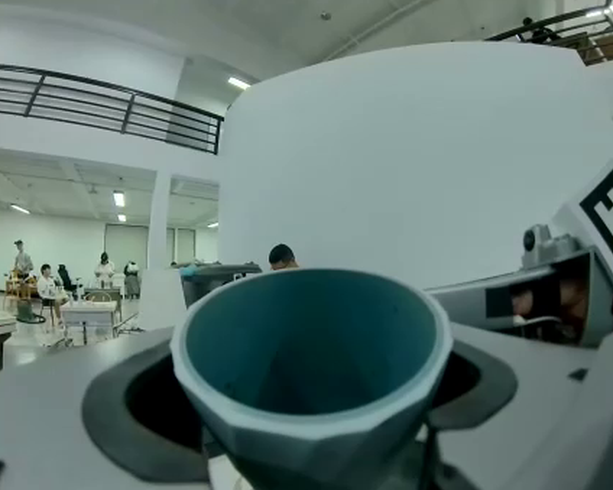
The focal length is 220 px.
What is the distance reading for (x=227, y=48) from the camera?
10.672 feet

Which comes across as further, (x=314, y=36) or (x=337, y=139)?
(x=314, y=36)

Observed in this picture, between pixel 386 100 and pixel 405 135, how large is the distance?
33.2 centimetres

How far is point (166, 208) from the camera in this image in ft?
9.075

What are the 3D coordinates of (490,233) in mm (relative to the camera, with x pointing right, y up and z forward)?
(958, 33, 947)

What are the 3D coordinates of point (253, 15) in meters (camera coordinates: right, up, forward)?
(-1.162, 4.913, 3.138)

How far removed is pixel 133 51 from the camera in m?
2.327

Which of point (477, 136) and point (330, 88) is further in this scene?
point (330, 88)

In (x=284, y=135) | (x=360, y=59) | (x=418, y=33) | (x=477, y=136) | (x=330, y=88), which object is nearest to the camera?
(x=477, y=136)

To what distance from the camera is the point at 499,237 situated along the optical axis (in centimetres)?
91.8

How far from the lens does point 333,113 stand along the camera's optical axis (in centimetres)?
163.6

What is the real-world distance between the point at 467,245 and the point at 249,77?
5.009 metres

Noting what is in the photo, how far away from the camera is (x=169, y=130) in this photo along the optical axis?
2.865 m

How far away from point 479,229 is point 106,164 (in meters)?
3.930

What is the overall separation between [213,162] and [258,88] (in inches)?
54.39

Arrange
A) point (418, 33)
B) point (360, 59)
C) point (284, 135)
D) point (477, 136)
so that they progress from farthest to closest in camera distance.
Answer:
point (418, 33) → point (284, 135) → point (360, 59) → point (477, 136)

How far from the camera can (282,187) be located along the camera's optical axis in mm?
2083

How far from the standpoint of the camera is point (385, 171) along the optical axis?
4.420 feet

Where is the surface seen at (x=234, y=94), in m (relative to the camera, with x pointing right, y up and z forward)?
(-1.946, 3.991, 4.873)

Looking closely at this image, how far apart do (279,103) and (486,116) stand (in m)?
2.064

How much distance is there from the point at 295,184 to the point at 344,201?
0.588 meters

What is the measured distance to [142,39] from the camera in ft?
7.617

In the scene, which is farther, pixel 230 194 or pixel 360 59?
pixel 230 194
